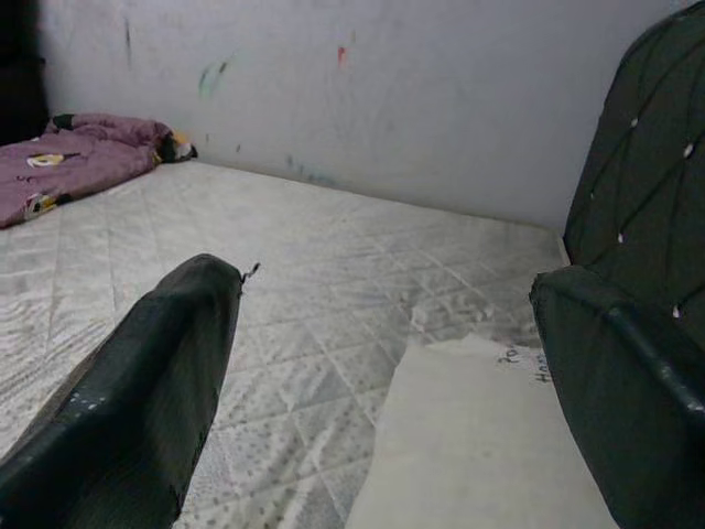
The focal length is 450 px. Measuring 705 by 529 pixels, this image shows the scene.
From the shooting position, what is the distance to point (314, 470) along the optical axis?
51.9cm

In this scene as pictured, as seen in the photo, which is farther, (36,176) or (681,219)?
(36,176)

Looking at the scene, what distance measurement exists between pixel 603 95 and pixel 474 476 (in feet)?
3.343

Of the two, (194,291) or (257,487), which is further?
(257,487)

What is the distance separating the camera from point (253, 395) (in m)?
0.611

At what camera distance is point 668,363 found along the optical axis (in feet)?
0.208

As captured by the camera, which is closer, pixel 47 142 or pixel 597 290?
pixel 597 290

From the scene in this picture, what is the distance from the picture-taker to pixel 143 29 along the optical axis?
4.575ft

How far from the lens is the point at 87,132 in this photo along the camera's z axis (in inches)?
58.66

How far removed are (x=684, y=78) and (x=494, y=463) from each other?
25.51 inches

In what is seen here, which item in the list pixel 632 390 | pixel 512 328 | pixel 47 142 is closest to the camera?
pixel 632 390

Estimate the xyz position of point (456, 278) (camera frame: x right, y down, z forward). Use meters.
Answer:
(0.218, 0.039, 0.945)

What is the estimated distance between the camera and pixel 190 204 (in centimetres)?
117.0

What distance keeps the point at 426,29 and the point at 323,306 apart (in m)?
0.787

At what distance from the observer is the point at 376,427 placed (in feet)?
1.912

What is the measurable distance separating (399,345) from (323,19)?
94.2cm

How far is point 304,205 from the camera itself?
1229 millimetres

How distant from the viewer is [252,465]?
516 millimetres

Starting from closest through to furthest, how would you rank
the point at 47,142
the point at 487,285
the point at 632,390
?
the point at 632,390 → the point at 487,285 → the point at 47,142

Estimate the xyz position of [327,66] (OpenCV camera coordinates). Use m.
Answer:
(-0.072, -0.545, 1.263)

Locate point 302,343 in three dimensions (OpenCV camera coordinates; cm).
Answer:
(-8.1, 13.3, 71.7)

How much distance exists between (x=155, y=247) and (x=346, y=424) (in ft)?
1.973

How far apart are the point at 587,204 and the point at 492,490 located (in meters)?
0.851
